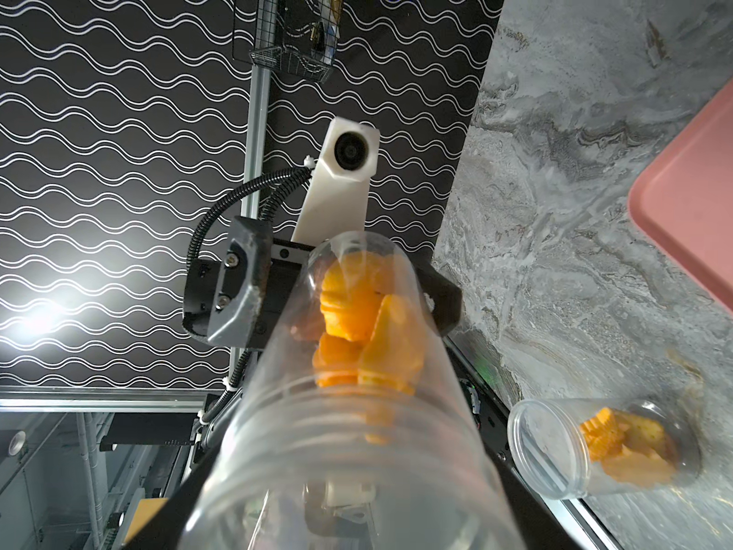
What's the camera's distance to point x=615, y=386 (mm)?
314
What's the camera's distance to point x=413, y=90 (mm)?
611
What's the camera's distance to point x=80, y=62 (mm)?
448
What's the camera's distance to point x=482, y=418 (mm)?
463
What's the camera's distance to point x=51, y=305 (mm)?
556
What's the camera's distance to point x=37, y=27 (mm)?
422
